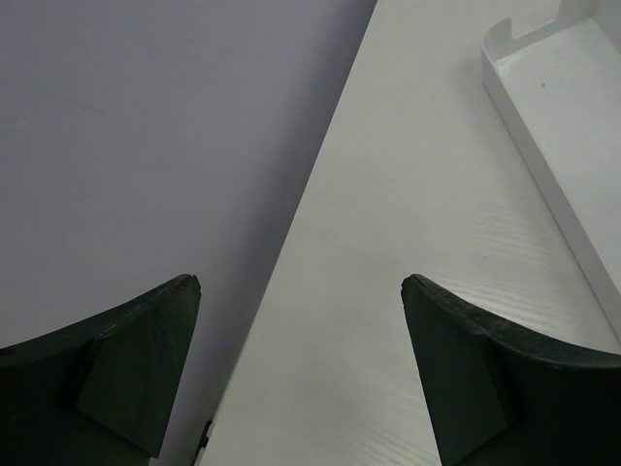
Calculate the distance from point (9, 263) to point (398, 283). (Unit: centimeters) Tell me briefly.
Straight-line distance, point (9, 263) to point (398, 283): 22.0 centimeters.
What is the direct line distance between point (528, 102) and point (310, 306)? (Unit: centimeters) Answer in a sentence.
The distance from point (528, 102) to point (310, 306) is 20.7 centimeters.
Looking at this photo, what's the depth of point (209, 63)? (Unit: centimeters) Answer in a sentence.
In camera coordinates, point (209, 63) has a depth of 25.3 centimeters.
Quick one: point (528, 102) nearer the lens than point (47, 130)?
nope
Does point (310, 306) appear deeper in the image than point (1, 164)?
yep
depth from camera for point (9, 263)
(Unit: centimeters) Answer in a sentence.
Seen from the camera, point (9, 263) lies at a depth of 18.4 centimeters.
How far into the scene is point (398, 283), counting from the camera? (Unit: centimeters) Answer in a sentence.
The image puts point (398, 283) at a depth of 25.6 centimeters.
How far is point (47, 130) away from point (209, 63)? (Unit: centimeters) Answer in a sentence.
The distance separating point (47, 130) and point (209, 63) is roughly 11.3 centimeters.
